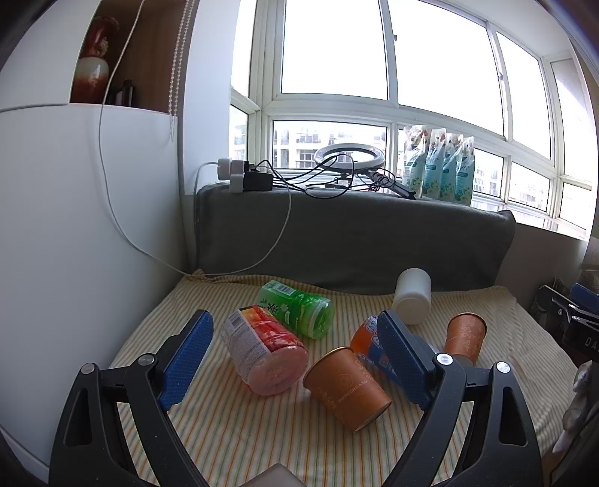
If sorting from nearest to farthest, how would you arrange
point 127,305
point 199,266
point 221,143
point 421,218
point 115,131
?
point 115,131, point 127,305, point 421,218, point 199,266, point 221,143

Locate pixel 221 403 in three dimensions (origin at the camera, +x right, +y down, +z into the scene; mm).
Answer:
(-87, 182, 217)

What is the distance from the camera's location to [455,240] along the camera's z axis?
44.8cm

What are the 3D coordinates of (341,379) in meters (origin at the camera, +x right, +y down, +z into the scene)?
(0.046, 0.131, 0.202)

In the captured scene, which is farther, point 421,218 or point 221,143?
point 221,143

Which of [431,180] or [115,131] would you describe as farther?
[431,180]

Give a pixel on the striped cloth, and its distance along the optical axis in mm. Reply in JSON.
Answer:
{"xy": [244, 430], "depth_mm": 187}

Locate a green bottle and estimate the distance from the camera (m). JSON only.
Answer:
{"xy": [300, 308], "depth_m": 0.327}

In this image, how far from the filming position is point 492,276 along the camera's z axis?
0.463 meters

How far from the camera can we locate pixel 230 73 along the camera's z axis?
0.625m

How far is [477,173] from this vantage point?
106.0 cm

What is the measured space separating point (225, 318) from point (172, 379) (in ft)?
1.083

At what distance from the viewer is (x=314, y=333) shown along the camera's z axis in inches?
12.54

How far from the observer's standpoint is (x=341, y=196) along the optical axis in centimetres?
45.4

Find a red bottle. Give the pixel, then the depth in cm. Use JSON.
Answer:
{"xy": [262, 351], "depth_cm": 21.6}

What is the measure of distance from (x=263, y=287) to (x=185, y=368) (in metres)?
0.298

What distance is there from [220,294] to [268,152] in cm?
94.0

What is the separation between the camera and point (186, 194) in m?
0.508

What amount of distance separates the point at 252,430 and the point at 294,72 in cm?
141.5

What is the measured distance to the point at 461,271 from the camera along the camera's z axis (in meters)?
0.466
